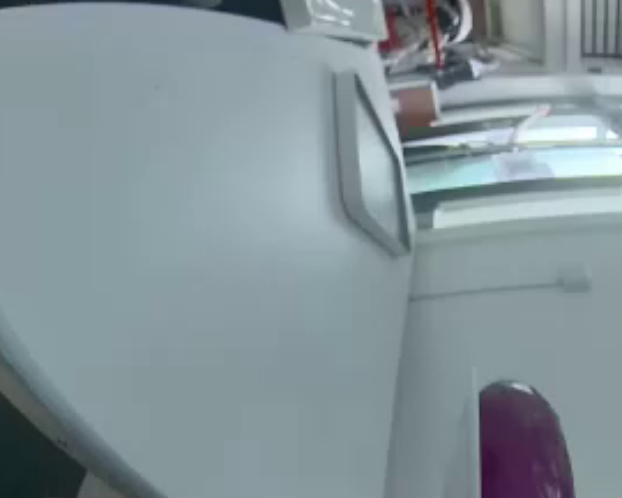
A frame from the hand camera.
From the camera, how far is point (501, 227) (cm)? It's 119.0 centimetres away.
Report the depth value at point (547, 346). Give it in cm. I'd say 71.9 centimetres.
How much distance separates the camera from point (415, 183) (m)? 2.557 metres, roughly.
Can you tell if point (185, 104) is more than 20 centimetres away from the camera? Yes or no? yes
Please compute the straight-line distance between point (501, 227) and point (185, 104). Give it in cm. About 118.8 centimetres, straight-line.
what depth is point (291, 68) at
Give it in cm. Its depth is about 47.9 centimetres.
